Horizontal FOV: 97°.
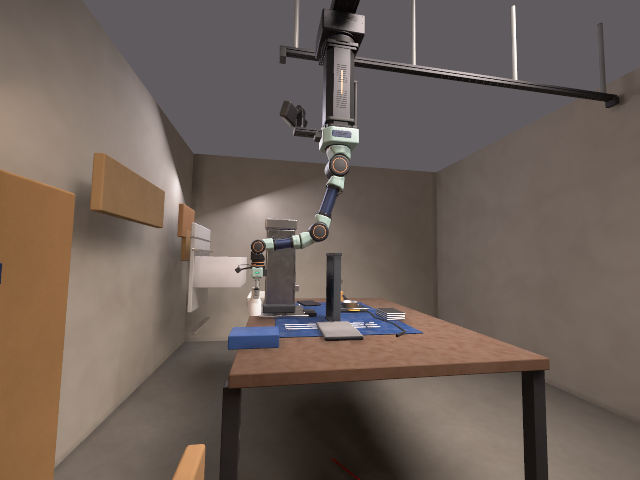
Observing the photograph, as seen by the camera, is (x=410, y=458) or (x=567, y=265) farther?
(x=567, y=265)

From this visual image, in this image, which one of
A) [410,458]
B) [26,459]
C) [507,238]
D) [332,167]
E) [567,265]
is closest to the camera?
[26,459]

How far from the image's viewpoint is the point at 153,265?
8.947 ft

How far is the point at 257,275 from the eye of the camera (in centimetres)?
133.9

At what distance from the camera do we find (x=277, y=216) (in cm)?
413.6

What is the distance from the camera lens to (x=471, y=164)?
3.822 metres

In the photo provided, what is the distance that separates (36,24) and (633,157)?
3763 mm

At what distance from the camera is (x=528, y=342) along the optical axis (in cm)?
291.0

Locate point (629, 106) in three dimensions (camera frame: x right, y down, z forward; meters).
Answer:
(2.343, -1.011, 2.140)

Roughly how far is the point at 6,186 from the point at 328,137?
114.8cm

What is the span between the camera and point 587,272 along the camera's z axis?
238.9 centimetres

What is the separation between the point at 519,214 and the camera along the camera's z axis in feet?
10.040

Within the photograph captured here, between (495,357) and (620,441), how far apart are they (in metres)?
1.595

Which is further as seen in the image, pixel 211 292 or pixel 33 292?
pixel 211 292

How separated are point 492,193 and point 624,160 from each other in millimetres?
1303

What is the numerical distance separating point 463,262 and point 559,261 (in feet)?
4.344

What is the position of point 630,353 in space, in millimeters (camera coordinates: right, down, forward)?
(2297, 840, 2091)

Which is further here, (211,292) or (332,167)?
(211,292)

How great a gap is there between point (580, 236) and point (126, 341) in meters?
3.895

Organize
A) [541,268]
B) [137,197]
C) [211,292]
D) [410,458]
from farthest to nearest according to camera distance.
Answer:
[211,292] > [541,268] > [137,197] > [410,458]

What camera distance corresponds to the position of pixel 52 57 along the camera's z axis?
141.8cm

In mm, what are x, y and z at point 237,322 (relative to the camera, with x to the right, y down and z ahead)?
(-1151, 1151, 3944)

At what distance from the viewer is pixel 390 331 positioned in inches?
61.20
